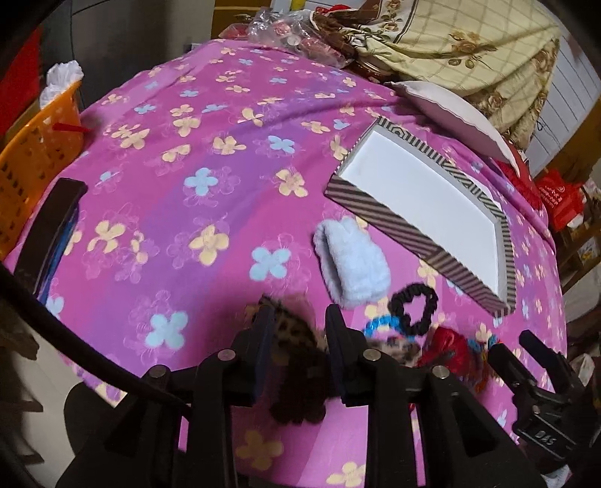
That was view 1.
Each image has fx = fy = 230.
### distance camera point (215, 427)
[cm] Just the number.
4.5

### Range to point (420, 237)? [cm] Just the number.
23.4

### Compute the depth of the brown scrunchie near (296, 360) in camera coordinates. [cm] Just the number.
16.5

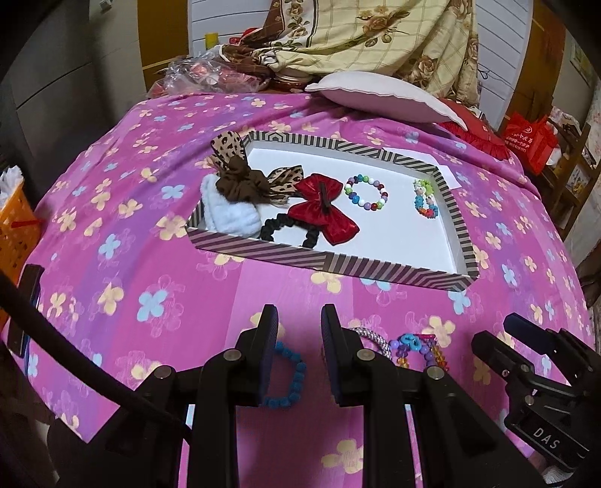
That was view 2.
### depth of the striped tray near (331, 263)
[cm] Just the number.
22.3

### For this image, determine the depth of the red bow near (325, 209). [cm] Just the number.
26.5

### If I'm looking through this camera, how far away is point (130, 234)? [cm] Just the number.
24.9

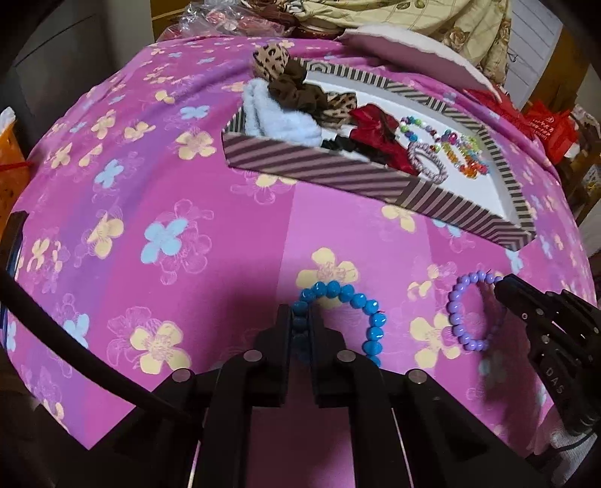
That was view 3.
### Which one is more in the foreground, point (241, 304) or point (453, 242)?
point (241, 304)

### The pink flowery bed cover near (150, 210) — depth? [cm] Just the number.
15.7

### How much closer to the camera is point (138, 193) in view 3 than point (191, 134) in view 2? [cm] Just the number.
25.3

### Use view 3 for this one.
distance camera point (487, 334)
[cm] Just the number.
14.0

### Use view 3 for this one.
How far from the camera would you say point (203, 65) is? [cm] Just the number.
31.0

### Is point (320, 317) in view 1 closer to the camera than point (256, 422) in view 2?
No.

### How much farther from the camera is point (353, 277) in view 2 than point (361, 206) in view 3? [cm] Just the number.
6.0

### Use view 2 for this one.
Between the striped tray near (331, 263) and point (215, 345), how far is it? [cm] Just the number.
13.4

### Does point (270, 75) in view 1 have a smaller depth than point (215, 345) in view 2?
No.

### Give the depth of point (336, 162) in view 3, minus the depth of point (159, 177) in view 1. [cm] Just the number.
-6.9

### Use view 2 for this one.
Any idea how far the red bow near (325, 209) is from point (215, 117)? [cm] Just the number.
42.4

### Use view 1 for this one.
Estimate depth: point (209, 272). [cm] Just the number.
19.6

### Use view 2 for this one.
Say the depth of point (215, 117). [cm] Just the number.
47.3

